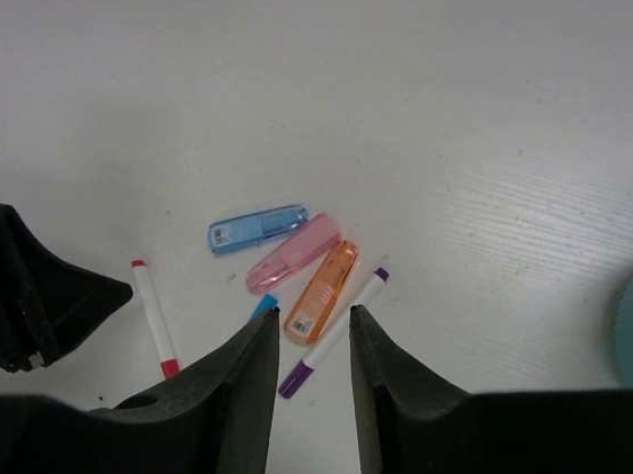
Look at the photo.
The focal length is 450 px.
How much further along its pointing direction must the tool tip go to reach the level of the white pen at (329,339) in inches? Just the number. 3.4
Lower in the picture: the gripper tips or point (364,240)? the gripper tips
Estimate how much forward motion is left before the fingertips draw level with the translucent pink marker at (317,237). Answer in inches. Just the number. 6.1
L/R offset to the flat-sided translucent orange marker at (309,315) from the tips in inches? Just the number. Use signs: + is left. 0.4
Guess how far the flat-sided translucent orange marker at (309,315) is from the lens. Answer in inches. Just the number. 13.2
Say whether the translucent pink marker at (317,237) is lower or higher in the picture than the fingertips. higher
